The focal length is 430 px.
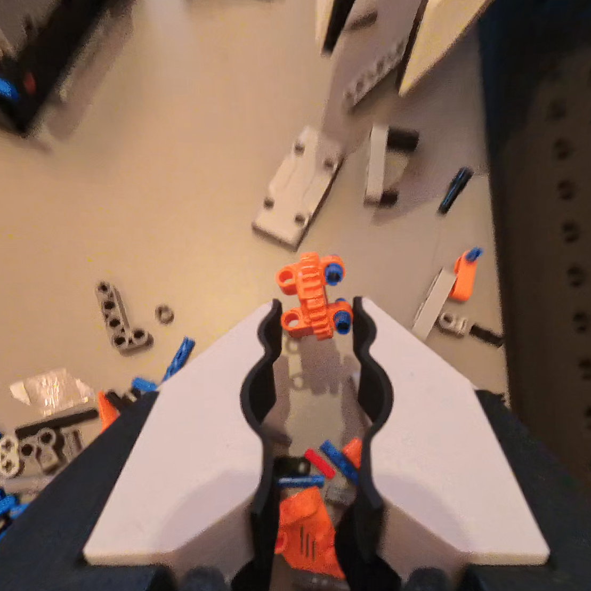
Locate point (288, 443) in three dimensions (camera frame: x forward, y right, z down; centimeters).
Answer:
(17.8, -0.2, 6.5)

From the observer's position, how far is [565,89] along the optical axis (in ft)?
0.732

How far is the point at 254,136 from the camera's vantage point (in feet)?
0.743

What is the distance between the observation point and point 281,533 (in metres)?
0.162

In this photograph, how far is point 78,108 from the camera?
0.225m

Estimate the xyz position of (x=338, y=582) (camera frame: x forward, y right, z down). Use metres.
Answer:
(0.161, 0.018, 0.119)

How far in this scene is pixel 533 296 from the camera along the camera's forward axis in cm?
19.3

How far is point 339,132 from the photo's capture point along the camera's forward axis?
23.0 centimetres

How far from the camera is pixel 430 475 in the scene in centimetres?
7.0

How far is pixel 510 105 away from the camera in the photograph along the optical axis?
0.735ft

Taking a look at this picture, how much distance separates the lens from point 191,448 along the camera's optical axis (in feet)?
0.255
